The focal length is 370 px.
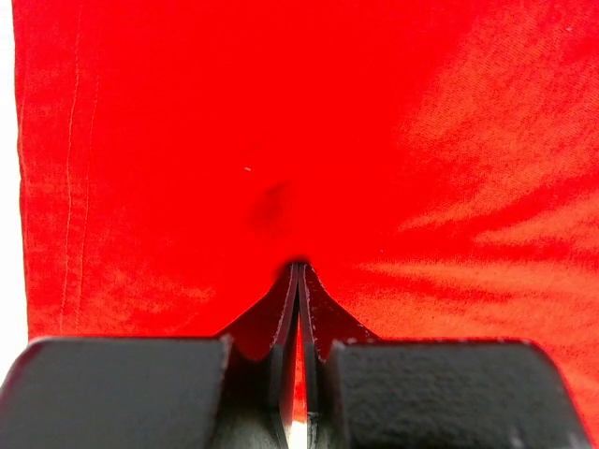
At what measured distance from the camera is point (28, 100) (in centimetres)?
13.3

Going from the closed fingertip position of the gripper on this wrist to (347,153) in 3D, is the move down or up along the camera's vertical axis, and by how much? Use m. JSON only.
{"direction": "up", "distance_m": 0.045}

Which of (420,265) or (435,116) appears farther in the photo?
(420,265)

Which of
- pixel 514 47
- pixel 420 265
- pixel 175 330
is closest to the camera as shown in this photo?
pixel 514 47

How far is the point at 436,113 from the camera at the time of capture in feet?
0.42

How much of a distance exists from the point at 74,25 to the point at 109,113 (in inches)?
1.15

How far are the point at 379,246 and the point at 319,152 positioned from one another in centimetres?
4.5

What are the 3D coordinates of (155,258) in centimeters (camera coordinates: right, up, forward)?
(-6.2, -1.2, 15.6)

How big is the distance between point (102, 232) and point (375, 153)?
0.379 ft

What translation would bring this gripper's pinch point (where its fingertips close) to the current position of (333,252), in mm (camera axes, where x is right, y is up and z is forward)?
(15, 8, 1)

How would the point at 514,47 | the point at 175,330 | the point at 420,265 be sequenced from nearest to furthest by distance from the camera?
the point at 514,47, the point at 420,265, the point at 175,330

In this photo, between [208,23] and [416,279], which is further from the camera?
[416,279]

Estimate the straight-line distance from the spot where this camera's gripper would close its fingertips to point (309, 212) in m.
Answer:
0.03

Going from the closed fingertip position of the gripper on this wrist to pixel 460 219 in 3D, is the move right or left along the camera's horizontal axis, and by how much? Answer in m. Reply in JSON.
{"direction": "right", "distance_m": 0.063}

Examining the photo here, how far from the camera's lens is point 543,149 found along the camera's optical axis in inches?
5.13

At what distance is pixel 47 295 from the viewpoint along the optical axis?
0.16m

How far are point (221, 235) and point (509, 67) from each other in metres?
0.12

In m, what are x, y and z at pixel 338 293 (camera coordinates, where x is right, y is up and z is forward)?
(0.015, -0.027, 0.156)

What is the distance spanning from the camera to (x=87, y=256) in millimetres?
157

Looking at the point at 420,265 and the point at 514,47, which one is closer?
the point at 514,47

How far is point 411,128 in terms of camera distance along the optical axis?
0.13 meters

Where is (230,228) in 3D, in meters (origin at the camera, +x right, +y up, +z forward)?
(-0.029, 0.001, 0.150)

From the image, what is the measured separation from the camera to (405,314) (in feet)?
0.51

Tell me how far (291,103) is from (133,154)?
0.06m

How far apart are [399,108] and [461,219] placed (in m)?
0.05

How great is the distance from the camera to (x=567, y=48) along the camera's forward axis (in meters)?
0.12

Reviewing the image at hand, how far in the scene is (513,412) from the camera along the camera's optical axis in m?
0.03
